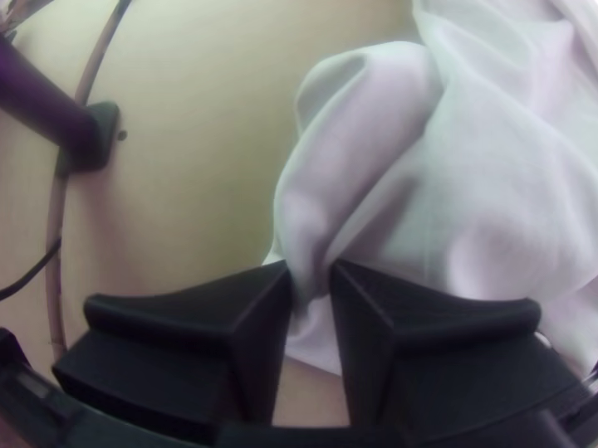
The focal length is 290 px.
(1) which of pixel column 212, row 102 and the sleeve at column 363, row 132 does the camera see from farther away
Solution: Pixel column 212, row 102
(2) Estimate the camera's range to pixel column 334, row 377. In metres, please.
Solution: Approximately 0.121m
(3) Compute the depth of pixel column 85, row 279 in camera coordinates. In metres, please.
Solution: Approximately 0.131m
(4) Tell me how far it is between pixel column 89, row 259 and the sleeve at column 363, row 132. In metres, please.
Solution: Approximately 0.161m
